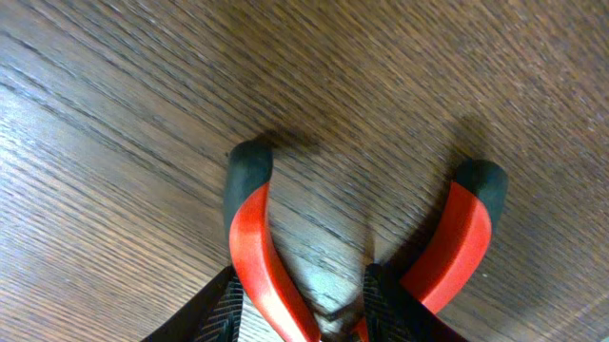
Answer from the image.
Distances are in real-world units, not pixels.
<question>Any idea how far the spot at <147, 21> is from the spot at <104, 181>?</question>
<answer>about 0.044 m</answer>
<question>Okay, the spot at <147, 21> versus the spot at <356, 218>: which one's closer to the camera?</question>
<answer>the spot at <147, 21></answer>
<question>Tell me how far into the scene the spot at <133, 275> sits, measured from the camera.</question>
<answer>about 0.094 m</answer>
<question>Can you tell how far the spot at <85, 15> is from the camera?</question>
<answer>about 0.068 m</answer>
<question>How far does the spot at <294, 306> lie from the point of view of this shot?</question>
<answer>about 0.093 m</answer>
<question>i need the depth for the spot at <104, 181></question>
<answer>about 0.083 m</answer>
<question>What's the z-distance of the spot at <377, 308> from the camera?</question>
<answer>about 0.080 m</answer>
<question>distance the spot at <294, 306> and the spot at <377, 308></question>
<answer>about 0.026 m</answer>
